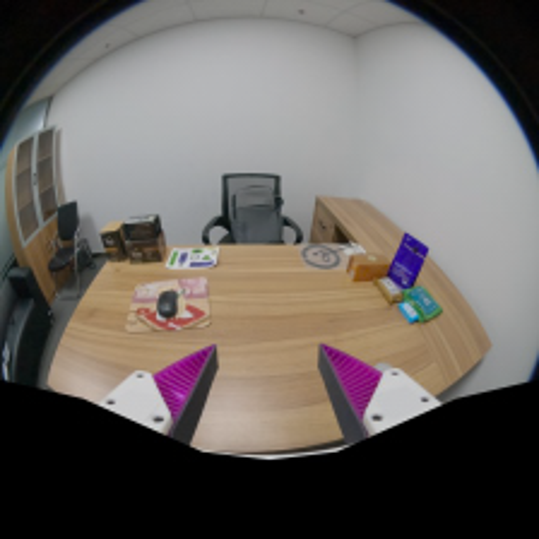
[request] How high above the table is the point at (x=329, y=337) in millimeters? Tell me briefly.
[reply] It's 0 mm up.
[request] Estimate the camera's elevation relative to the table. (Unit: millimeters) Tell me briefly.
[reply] It's 450 mm up.
